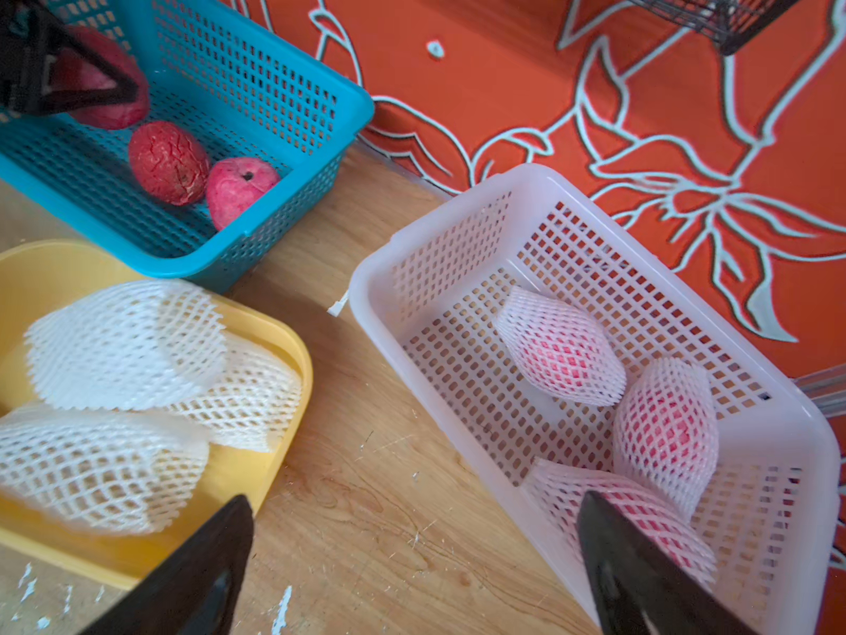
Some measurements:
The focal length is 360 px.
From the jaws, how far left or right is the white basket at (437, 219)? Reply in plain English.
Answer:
For the fingers to line up with the white basket at (437, 219), the hand should shift 1.4 cm to the right.
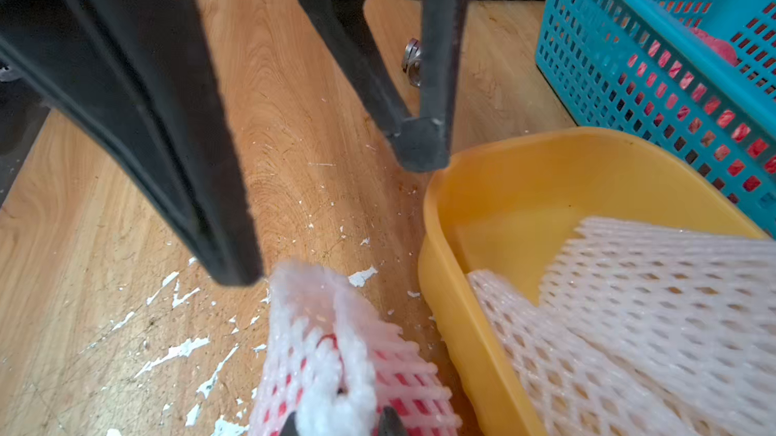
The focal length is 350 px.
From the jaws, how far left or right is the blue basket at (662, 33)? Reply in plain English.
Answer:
For the fingers to line up with the blue basket at (662, 33), the hand should shift 18.7 cm to the right.
